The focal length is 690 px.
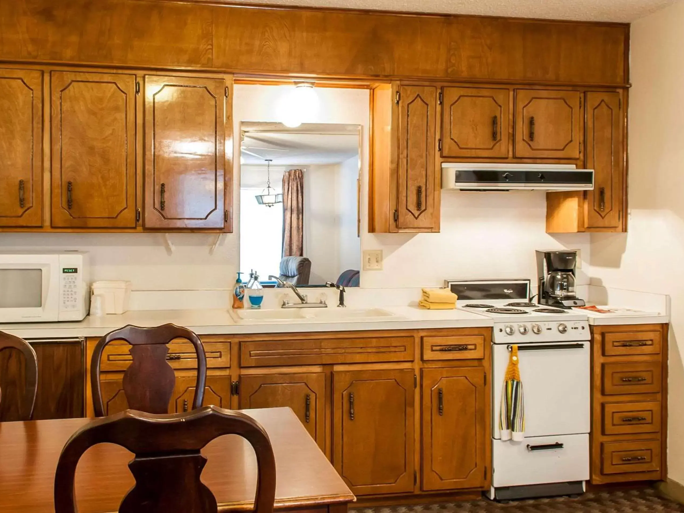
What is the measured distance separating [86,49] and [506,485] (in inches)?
118

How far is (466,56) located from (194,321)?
2000mm

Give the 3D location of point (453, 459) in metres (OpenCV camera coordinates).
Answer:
(0.56, 1.02, 3.47)

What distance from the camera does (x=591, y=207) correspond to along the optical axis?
3909mm

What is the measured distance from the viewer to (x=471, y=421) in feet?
11.4

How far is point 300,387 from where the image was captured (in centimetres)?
331

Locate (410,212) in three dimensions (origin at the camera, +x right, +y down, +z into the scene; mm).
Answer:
(366, -237, 3702)

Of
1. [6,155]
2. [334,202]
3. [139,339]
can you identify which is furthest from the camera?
[334,202]

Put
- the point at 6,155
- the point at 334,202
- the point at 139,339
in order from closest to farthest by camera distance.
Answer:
the point at 139,339 < the point at 6,155 < the point at 334,202

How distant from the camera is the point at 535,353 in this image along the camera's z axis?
3.50 m

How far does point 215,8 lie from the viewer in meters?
3.46

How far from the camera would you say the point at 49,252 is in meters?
3.61

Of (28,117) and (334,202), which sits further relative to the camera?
(334,202)

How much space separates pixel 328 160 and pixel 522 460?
1.93 m

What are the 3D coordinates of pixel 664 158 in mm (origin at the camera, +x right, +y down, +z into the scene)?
(1715, -518, 3669)

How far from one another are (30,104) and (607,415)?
3291 millimetres

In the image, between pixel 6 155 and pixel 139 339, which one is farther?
pixel 6 155

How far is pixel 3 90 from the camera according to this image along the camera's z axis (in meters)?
3.29

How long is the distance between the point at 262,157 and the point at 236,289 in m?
0.76

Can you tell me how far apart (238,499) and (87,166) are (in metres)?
2.36

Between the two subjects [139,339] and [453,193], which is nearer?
[139,339]

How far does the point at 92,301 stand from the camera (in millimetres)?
3481

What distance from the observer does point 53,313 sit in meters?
3.24
